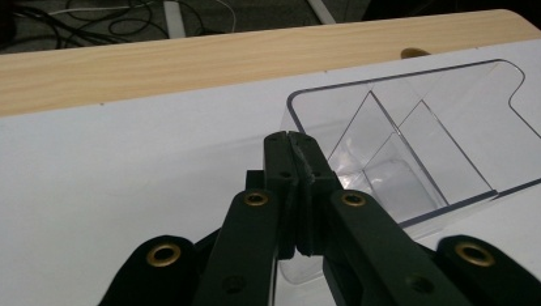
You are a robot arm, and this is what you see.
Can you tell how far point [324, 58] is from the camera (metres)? roughly 0.321 m
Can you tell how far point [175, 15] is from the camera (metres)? roughly 1.264 m
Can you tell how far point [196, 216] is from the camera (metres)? roughly 0.184 m
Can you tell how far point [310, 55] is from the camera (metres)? roughly 0.320 m
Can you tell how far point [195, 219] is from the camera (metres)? roughly 0.184 m
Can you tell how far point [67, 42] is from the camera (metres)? roughly 1.117 m
